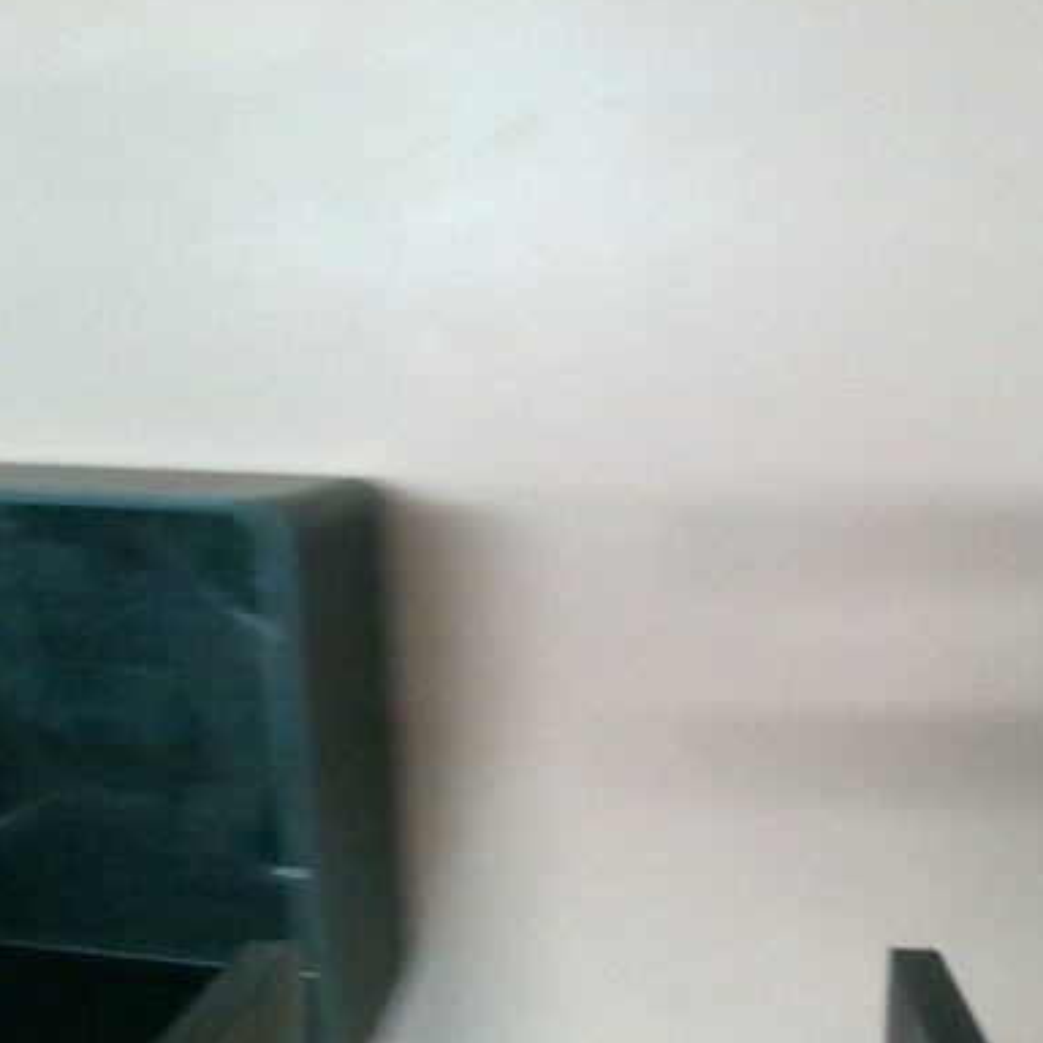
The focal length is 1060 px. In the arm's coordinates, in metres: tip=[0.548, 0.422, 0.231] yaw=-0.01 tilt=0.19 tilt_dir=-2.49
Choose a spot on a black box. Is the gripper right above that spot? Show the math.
Black box: at (99, 726)
Where the gripper would land: (733, 610)
Offset right in the picture ≈ -0.249 m
Offset up in the picture ≈ -0.045 m
Picture right, in the arm's axes = (cos(yaw), sin(yaw)) = (cos(-0.01), sin(-0.01)) = (1.000, -0.010)
Picture up, in the arm's axes = (-sin(yaw), cos(yaw)) = (0.010, 1.000)
Move = offset right · picture right + offset up · picture up = -0.249 · (1.000, -0.010) + (-0.045) · (0.010, 1.000) = (-0.249, -0.043) m
Target = tip + move = (0.548, 0.422) + (-0.249, -0.043) = (0.299, 0.379) m
Length of the move = √((-0.249)² + (-0.043)²) = 0.253 m
Lined up (within 0.02 m)? 0.253 ≥ 0.02, so no
